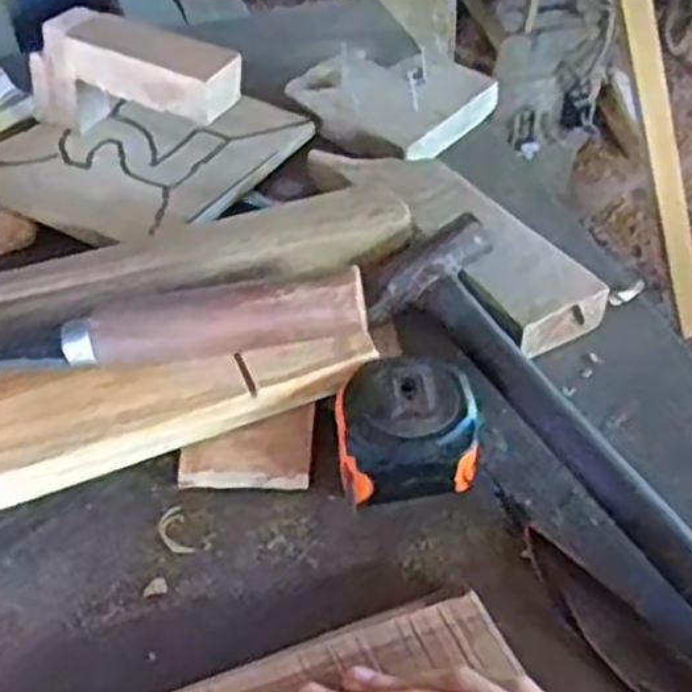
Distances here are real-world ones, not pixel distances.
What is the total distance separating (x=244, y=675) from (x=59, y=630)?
8.3 cm

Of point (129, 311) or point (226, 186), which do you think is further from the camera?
point (226, 186)

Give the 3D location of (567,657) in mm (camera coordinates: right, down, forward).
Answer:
(88, 123, 366)

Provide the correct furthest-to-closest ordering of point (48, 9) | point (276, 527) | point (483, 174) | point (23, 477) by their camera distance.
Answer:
point (48, 9)
point (483, 174)
point (276, 527)
point (23, 477)

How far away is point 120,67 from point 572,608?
1.235 feet

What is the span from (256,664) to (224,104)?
0.328 m

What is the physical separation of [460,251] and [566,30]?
1.135 metres

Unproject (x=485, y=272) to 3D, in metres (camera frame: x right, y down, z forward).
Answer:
(0.075, -0.040, 0.492)

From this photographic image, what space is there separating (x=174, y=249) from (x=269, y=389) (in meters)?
0.108

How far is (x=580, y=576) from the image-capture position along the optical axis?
1.271 ft

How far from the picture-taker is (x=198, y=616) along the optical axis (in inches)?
14.95

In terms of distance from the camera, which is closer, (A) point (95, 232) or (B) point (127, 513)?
(B) point (127, 513)

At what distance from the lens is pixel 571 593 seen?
0.384 m

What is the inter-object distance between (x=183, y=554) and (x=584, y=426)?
185 millimetres

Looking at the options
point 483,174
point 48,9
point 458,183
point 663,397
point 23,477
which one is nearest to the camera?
point 23,477

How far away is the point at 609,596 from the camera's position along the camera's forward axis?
0.380 meters

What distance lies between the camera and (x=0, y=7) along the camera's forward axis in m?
0.775

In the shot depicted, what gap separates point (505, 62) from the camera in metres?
1.450

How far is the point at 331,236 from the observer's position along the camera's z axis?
0.475 metres

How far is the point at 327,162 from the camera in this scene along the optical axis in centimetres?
56.2

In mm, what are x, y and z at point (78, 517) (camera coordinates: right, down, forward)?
(-120, 77, 413)

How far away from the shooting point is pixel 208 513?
1.361ft

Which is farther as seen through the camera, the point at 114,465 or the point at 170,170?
the point at 170,170
